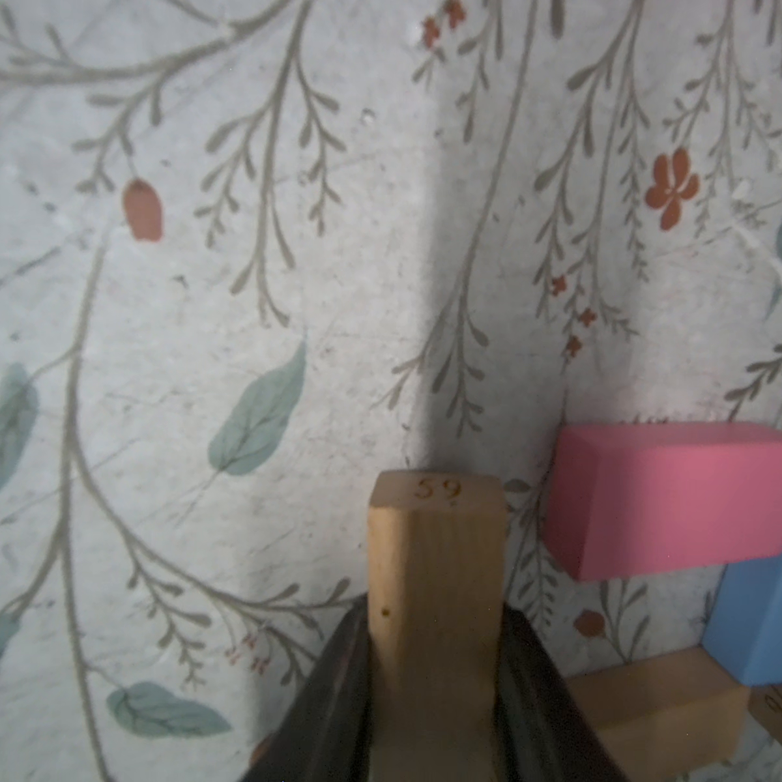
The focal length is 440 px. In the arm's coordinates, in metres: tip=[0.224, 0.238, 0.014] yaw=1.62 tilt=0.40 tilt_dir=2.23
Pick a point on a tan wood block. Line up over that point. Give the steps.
Tan wood block: pixel (407, 571)
Spot straight below the gripper: (442, 633)
Gap right in the picture: about -0.009 m
Gap up in the picture: about 0.022 m
Picture right, in the arm's axes = (cos(yaw), sin(yaw)) = (cos(1.62), sin(1.62)) = (-0.049, 0.999)
Picture up, in the arm's axes = (-sin(yaw), cos(yaw)) = (-0.999, -0.049)
Move = gap right * picture right + gap up * picture up = -0.009 * (-0.049, 0.999) + 0.022 * (-0.999, -0.049) = (-0.022, -0.010) m
Goal = tip + move = (0.224, 0.238) + (-0.022, -0.010) = (0.202, 0.228) m
Distance to move = sqrt((-0.022)^2 + (-0.010)^2) = 0.024 m
Lined up to begin with (within 0.02 m)? 0.024 >= 0.02, so no
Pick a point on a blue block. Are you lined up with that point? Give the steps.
Blue block: pixel (781, 595)
Spot straight below the gripper: (442, 633)
Gap right in the picture: about 0.091 m
Gap up in the picture: about -0.005 m, after correcting for the viewing angle (in raw pixels, the point is above the landing spot)
Picture right, in the arm's axes = (cos(yaw), sin(yaw)) = (cos(1.62), sin(1.62)) = (-0.049, 0.999)
Picture up, in the arm's axes = (-sin(yaw), cos(yaw)) = (-0.999, -0.049)
Move = gap right * picture right + gap up * picture up = 0.091 * (-0.049, 0.999) + (-0.005) * (-0.999, -0.049) = (0.001, 0.091) m
Goal = tip + move = (0.224, 0.238) + (0.001, 0.091) = (0.225, 0.329) m
Distance to move = sqrt(0.001^2 + 0.091^2) = 0.091 m
Lined up (within 0.02 m)? 0.091 >= 0.02, so no
